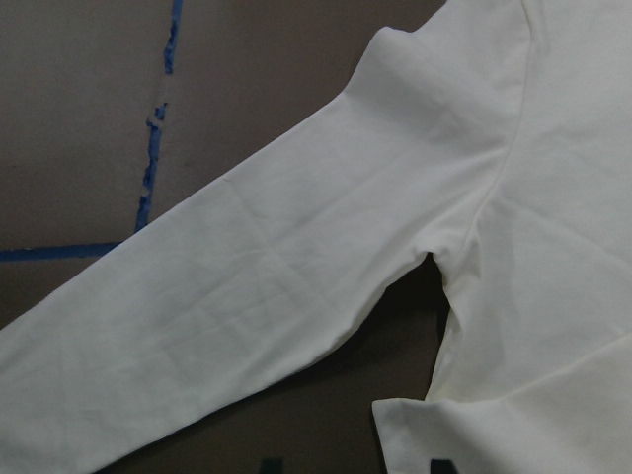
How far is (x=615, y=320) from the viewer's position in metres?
0.215

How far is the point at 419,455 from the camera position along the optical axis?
0.222 m

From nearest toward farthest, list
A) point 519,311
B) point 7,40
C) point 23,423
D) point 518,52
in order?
1. point 519,311
2. point 518,52
3. point 23,423
4. point 7,40

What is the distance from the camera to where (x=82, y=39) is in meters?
0.414

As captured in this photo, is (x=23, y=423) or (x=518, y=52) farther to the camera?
(x=23, y=423)

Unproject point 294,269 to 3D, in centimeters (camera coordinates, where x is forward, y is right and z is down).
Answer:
(27.6, -1.4, 2.0)

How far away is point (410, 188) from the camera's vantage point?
0.880 feet

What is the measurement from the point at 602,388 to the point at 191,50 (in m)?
0.355

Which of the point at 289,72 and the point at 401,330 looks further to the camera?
the point at 289,72

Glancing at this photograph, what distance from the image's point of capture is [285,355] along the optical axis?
25.7 cm

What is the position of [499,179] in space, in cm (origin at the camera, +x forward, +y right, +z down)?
(25.4, 10.1, -3.1)

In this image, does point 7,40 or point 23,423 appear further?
point 7,40

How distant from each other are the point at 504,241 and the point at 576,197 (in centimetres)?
4.3

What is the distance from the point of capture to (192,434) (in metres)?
0.264

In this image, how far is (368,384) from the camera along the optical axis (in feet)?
0.792

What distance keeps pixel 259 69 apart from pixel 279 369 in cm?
21.5

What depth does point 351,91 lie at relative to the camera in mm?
303

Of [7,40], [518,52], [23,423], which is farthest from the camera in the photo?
[7,40]

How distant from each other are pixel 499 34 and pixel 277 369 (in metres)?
0.243

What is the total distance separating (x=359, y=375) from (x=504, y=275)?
9.2 cm

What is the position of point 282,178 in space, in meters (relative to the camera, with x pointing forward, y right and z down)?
(0.299, -0.023, -0.038)

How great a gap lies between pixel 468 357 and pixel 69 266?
27.9cm

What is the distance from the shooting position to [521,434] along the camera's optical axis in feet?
0.698
